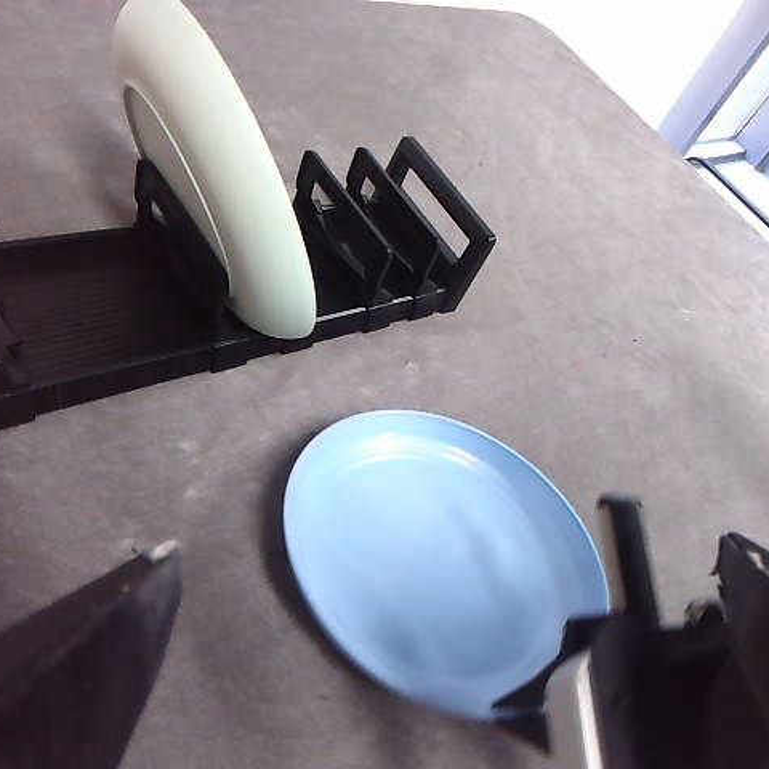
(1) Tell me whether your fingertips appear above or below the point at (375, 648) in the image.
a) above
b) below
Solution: a
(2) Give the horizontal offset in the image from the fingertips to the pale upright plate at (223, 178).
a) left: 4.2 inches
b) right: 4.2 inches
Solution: a
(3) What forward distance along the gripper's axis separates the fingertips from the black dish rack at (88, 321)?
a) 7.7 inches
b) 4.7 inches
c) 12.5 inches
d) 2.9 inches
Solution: c
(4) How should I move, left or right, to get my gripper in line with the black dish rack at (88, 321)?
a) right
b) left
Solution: b
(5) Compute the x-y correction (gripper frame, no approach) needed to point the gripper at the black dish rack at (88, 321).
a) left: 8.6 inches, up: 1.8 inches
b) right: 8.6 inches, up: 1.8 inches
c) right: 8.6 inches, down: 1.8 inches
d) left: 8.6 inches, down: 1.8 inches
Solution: d
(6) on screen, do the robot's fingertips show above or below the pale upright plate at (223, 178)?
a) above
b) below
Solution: b
